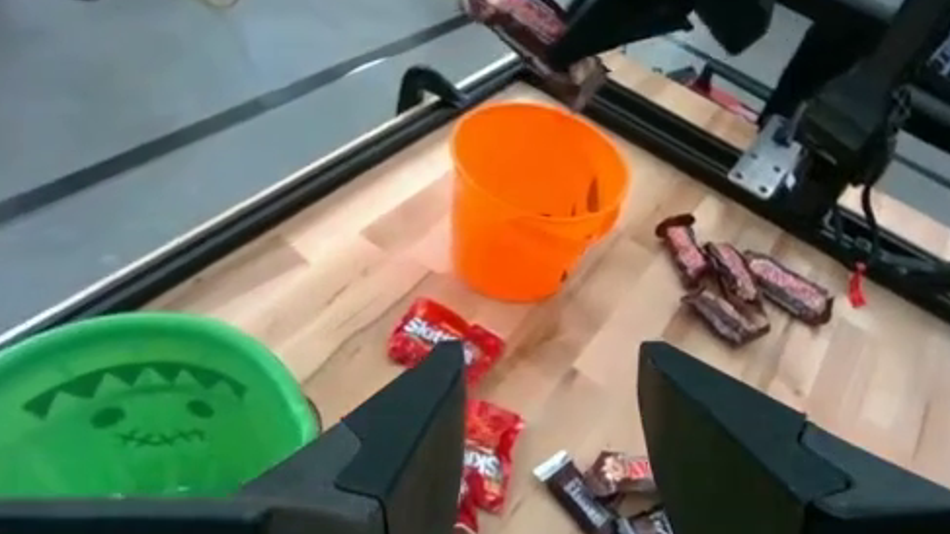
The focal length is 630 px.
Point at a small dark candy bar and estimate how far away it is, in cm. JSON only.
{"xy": [789, 289], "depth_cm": 60.4}
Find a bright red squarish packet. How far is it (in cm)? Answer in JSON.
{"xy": [494, 425], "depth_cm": 45.1}
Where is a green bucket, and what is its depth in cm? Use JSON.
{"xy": [143, 404], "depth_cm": 34.3}
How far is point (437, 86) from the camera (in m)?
0.702
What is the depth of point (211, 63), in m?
2.141
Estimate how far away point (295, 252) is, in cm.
53.4
